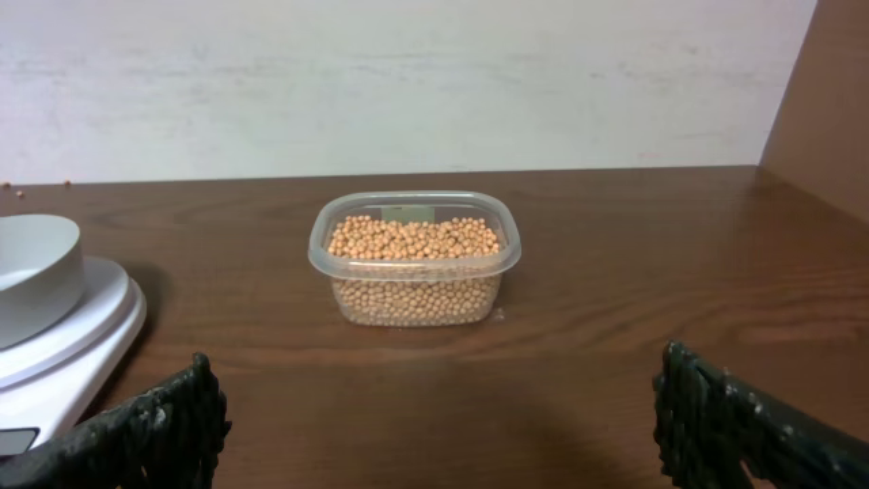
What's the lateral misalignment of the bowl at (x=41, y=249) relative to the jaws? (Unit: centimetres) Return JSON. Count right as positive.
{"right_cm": -29.7}
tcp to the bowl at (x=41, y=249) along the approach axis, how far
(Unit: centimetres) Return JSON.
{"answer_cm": 22.5}
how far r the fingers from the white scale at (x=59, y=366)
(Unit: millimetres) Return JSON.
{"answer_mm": 313}
